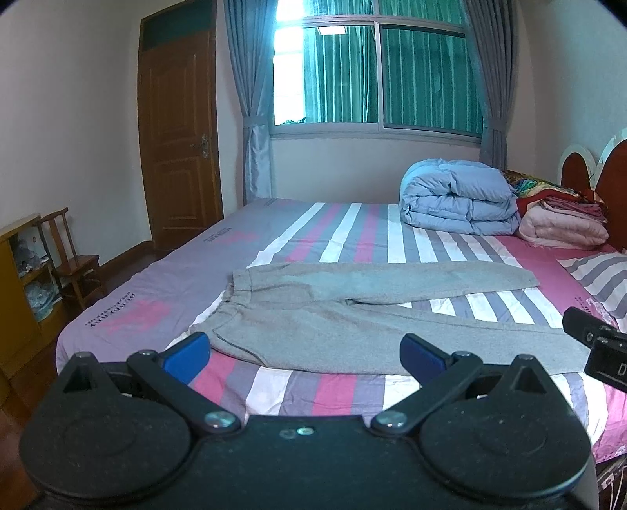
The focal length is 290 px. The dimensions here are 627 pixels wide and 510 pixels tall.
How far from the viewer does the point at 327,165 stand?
6.300 feet

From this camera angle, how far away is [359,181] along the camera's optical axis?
1906 millimetres

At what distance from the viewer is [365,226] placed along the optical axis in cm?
118.8

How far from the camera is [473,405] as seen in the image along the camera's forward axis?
0.060 metres

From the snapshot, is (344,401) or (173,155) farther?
(173,155)

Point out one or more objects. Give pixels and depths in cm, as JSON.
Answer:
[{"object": "wooden chair", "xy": [69, 262], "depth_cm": 149.2}, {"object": "door", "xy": [180, 133], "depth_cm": 202.1}, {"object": "folded blue duvet", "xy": [458, 196], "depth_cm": 109.0}]

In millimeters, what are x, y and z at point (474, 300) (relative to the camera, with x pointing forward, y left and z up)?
(637, -416, -74)

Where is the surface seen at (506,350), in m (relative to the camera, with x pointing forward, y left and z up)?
(0.463, -0.395, -0.156)

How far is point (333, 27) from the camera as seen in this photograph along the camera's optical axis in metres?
1.609

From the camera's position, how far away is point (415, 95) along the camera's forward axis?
1.725m

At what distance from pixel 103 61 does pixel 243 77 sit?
50.33 inches

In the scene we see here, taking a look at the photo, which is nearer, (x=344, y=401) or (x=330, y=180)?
(x=344, y=401)

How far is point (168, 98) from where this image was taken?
190.3cm

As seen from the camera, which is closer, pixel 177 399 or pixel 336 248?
pixel 177 399

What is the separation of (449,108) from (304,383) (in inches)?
83.80

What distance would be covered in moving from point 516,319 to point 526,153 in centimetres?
180.3

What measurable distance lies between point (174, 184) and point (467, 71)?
8.250 feet

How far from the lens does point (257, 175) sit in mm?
1950
